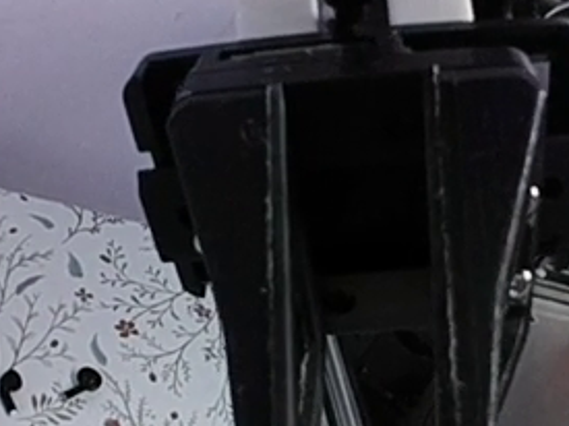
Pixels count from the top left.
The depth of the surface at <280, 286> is 10.6 cm.
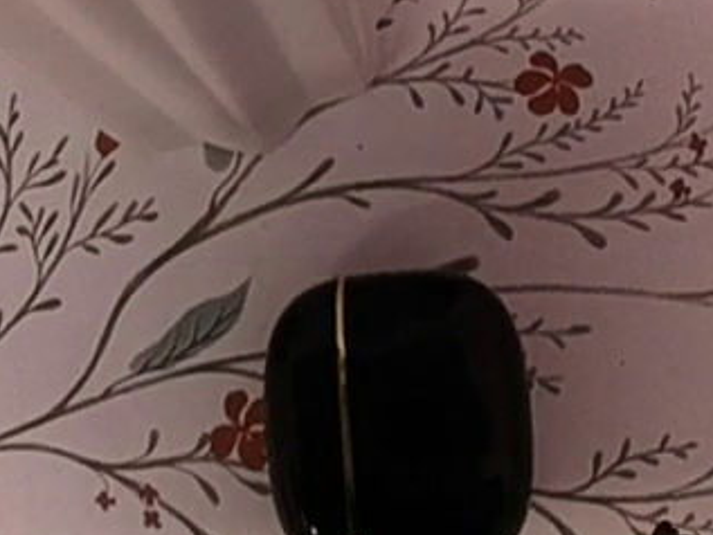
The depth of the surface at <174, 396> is 14.8 cm.
